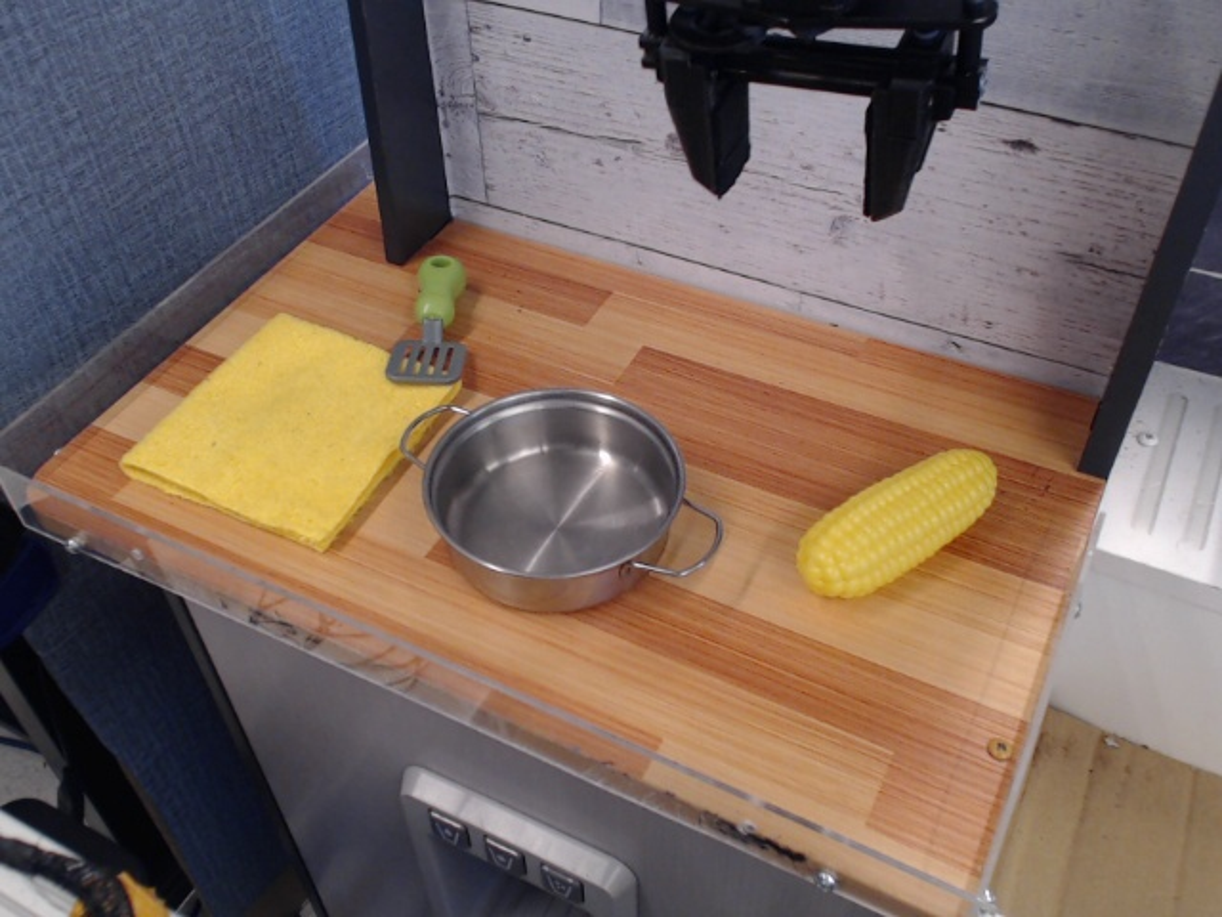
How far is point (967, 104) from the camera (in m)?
0.315
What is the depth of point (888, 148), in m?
0.325
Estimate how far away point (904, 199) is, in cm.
34.1
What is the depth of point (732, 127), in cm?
36.4
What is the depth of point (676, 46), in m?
0.335
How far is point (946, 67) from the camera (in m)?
0.314
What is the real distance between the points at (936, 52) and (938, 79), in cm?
0.8
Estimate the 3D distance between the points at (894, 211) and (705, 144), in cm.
6.1
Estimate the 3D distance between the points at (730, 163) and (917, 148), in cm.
6.8
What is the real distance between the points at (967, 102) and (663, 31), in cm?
9.1
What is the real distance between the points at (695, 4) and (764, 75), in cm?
2.9
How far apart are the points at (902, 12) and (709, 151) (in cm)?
7.5
